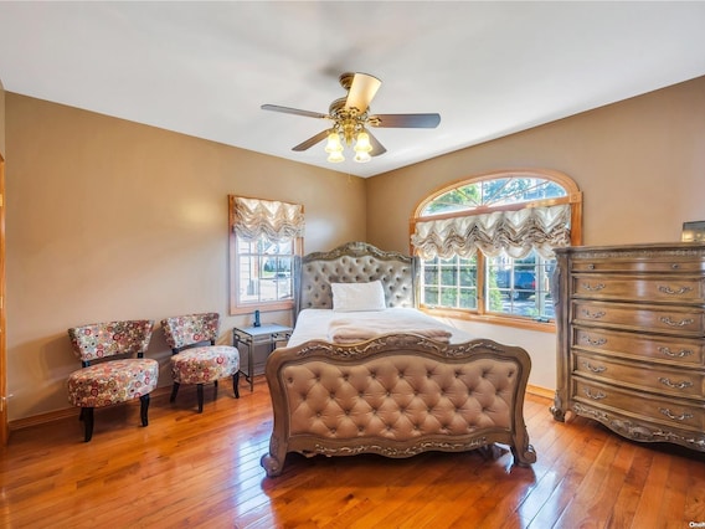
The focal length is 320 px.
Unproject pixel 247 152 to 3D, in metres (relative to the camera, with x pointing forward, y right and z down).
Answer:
(3.96, -1.33, -1.42)

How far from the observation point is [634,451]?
2.49m

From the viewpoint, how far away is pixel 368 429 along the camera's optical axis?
6.99 feet

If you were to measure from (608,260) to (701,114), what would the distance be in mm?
1351

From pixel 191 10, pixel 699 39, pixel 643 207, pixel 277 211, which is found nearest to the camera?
pixel 191 10

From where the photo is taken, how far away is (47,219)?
270 centimetres

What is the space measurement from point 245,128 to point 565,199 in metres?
3.36

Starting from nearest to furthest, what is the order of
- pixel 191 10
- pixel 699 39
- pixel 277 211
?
pixel 191 10 < pixel 699 39 < pixel 277 211

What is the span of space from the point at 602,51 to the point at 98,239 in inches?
172

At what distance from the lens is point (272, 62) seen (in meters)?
2.24

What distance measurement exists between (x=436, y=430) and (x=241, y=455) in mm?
1424

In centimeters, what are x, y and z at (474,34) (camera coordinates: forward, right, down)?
(205, 76, -144)

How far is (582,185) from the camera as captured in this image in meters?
3.24

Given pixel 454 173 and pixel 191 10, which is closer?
pixel 191 10

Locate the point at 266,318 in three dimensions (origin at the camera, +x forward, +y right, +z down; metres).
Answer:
(4.12, -1.14, 0.71)

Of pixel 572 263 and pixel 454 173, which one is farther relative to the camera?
pixel 454 173

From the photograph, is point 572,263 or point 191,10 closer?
point 191,10

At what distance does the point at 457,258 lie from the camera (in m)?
4.29

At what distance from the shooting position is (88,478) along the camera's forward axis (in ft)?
6.60

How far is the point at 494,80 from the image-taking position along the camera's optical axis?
2.57 meters

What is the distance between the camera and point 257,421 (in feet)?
9.31

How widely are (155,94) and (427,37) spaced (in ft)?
7.33

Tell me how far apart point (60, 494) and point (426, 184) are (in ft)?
15.2
